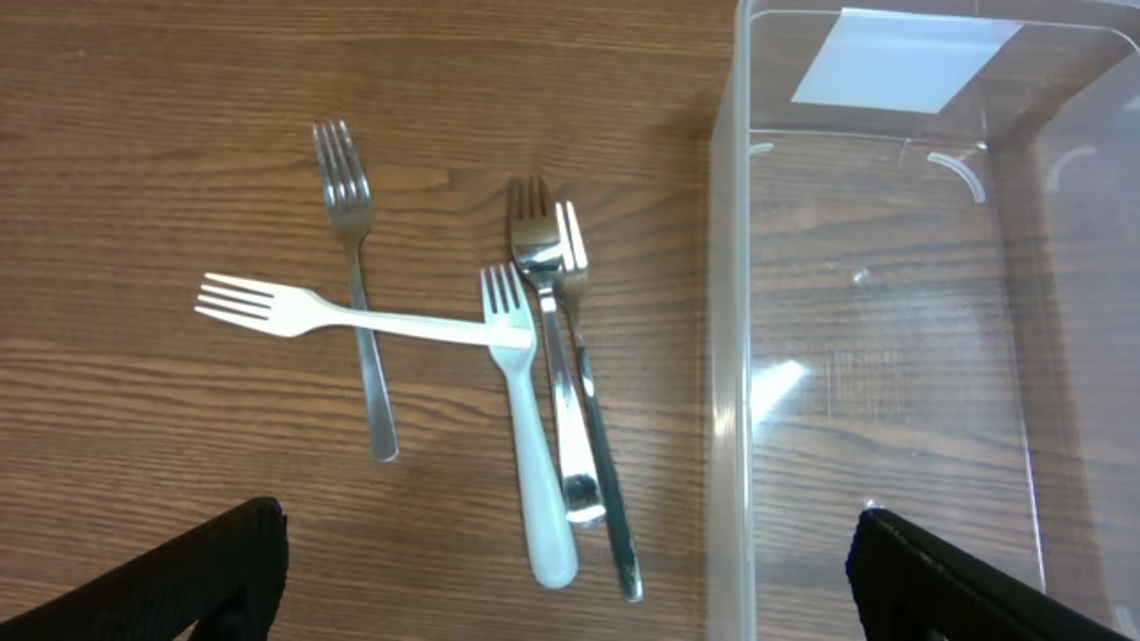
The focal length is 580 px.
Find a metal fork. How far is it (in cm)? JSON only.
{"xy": [537, 243], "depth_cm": 30.8}
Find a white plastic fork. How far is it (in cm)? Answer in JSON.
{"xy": [282, 310], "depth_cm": 30.5}
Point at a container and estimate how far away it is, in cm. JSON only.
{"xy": [923, 193], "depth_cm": 32.6}
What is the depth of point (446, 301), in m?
0.311
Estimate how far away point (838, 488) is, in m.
0.288
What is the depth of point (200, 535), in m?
0.077
